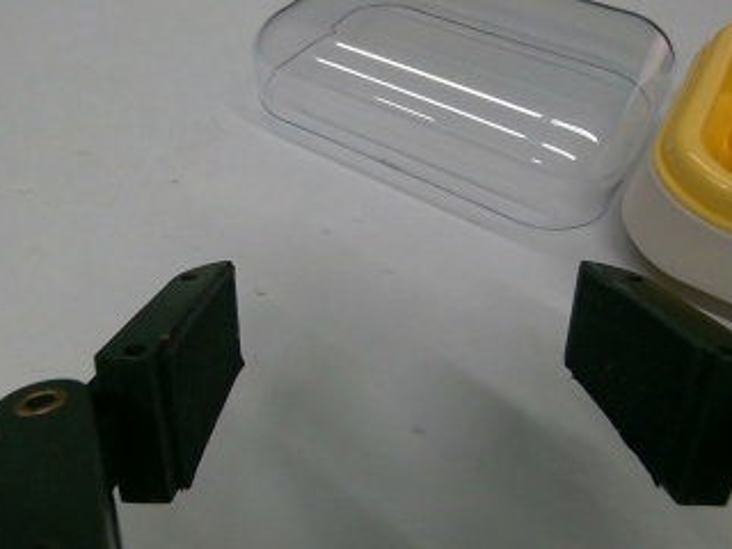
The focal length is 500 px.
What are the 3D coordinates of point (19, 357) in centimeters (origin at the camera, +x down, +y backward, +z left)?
(2.1, -12.0, 8.5)

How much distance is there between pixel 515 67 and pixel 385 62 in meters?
0.051

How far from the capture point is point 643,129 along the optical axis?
173mm

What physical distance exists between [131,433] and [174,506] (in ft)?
0.149

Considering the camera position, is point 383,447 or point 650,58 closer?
point 383,447

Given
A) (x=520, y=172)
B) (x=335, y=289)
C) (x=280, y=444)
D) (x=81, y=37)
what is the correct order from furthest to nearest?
(x=81, y=37)
(x=520, y=172)
(x=335, y=289)
(x=280, y=444)

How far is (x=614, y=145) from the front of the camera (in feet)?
0.552

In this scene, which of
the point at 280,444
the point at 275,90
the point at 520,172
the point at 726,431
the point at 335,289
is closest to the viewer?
the point at 726,431

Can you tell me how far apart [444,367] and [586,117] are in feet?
0.373

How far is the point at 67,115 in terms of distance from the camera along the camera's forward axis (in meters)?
0.176

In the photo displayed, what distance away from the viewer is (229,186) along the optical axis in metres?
0.155

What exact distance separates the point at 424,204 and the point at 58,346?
0.106 metres

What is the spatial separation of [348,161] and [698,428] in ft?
0.401

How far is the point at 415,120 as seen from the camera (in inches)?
6.91

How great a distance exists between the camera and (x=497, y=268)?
138 millimetres

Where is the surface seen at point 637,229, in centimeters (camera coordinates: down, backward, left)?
(-1.1, -12.8, -7.0)

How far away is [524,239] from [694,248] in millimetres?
42

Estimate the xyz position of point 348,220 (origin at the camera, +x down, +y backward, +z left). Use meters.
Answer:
(-0.016, -0.148, 0.005)

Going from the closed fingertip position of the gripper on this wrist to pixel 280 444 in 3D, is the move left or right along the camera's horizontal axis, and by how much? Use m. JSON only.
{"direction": "left", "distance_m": 0.026}

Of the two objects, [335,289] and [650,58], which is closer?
[335,289]

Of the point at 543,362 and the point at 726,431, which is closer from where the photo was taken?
the point at 726,431

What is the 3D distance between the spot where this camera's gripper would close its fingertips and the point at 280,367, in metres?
0.033

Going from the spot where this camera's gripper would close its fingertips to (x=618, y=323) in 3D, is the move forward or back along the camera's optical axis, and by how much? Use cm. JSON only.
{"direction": "back", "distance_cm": 2.9}

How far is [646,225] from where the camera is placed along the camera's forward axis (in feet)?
0.410

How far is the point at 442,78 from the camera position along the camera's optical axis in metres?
0.190

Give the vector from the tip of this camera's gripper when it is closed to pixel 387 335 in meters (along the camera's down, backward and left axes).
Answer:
(0.009, -0.013, 0.002)

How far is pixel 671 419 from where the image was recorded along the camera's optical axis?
0.235ft
